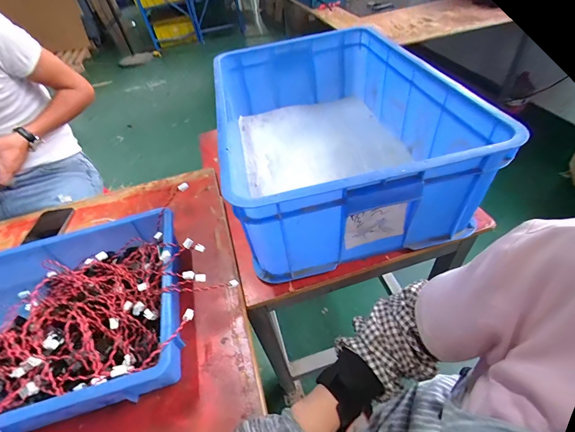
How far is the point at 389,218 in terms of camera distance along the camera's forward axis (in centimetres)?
46.3

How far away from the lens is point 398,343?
362 mm

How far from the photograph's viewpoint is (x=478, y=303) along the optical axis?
0.231 meters

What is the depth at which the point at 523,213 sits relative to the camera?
131.8cm

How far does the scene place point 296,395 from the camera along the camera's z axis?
92.1cm

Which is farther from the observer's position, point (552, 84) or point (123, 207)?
point (552, 84)

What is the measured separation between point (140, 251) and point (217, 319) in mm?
178

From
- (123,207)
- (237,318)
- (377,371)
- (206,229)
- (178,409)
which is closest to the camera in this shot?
(377,371)

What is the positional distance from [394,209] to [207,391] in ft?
1.194

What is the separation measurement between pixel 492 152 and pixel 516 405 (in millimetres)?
297

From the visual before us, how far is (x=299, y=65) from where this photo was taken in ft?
2.659

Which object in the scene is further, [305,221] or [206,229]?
[206,229]

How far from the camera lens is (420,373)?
357 millimetres

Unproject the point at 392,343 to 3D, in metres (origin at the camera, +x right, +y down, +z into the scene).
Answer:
(0.129, 0.157, 0.365)

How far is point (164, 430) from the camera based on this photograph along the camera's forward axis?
36.6cm

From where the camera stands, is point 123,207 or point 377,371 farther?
point 123,207

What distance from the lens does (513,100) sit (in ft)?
5.666

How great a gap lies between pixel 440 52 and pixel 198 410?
111.40 inches

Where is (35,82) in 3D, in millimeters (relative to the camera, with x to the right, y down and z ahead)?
(-697, -370, 818)

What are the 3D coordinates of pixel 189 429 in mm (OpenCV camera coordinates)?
(-121, 264, 367)

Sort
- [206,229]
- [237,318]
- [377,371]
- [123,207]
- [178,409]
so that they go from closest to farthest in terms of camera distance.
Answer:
[377,371] < [178,409] < [237,318] < [206,229] < [123,207]

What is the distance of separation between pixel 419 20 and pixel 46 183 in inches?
57.92

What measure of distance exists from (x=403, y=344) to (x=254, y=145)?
60.2cm
